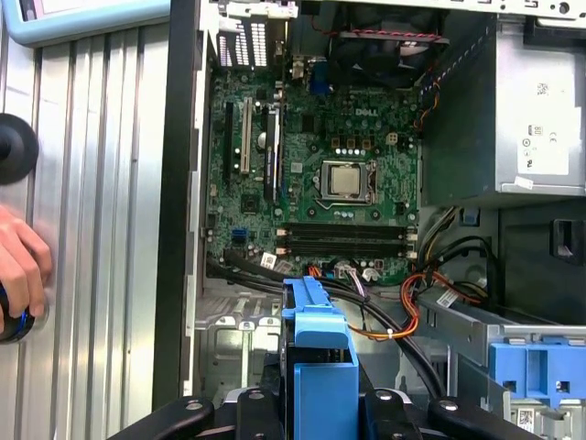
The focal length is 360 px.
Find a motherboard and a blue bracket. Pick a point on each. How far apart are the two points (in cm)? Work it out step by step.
Motherboard: at (312, 185), depth ≈ 41.9 cm
Blue bracket: at (542, 371), depth ≈ 27.1 cm
Offset across the image ≈ 22.9 cm
Depth offset = 41.9 - 27.1 = 14.8 cm
Total distance = √(offset across the image² + depth offset²) = √(22.9² + 14.8²) = 27.3 cm
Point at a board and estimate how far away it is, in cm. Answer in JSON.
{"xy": [351, 124], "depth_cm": 42.4}
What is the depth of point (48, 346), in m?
0.416
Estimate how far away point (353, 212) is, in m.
0.421
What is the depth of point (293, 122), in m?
0.422
